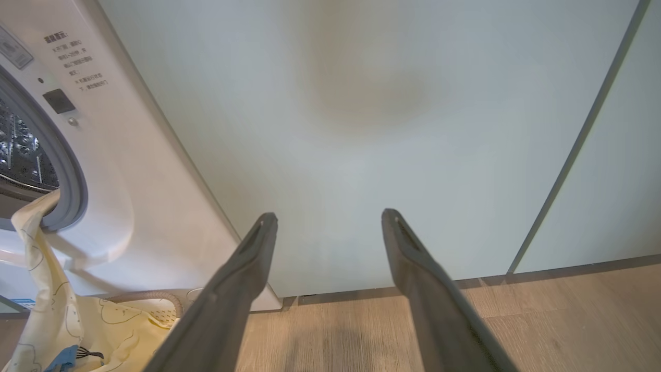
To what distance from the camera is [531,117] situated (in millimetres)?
242

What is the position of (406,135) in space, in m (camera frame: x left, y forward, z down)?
(-0.075, 0.250, -0.049)

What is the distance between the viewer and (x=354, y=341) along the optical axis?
0.468 m

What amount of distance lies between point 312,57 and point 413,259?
0.180 m

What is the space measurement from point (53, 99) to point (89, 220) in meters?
0.197

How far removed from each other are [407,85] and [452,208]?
182 millimetres

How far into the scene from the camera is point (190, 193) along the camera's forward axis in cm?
29.5

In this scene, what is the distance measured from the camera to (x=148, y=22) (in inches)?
7.06

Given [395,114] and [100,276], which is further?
[100,276]

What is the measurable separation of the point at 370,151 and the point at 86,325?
1.732ft

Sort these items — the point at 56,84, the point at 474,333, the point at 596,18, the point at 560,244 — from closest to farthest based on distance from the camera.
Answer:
1. the point at 474,333
2. the point at 596,18
3. the point at 56,84
4. the point at 560,244

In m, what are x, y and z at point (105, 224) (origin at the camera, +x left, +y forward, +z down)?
(0.325, 0.356, 0.056)

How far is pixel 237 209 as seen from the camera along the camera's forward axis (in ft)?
1.030

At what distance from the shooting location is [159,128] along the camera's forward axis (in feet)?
0.788

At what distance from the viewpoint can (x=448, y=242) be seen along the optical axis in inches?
14.74

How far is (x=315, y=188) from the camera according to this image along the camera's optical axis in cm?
29.4

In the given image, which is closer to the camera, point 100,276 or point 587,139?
point 587,139
